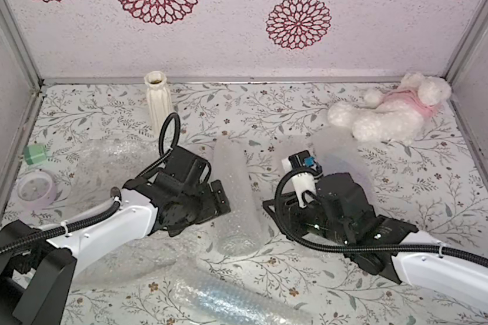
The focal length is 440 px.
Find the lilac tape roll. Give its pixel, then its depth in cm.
(37, 191), 98.4 cm
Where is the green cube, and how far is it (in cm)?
(35, 154), 106.5 cm
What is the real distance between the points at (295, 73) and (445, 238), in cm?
58.1
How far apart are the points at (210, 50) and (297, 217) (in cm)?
60.8
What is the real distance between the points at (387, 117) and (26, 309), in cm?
83.0
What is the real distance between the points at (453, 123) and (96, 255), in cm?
98.1
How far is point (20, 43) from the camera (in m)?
1.152
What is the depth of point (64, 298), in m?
0.471
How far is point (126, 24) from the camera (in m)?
1.140
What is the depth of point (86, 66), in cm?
125.0
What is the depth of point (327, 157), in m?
1.024
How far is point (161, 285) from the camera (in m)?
0.875
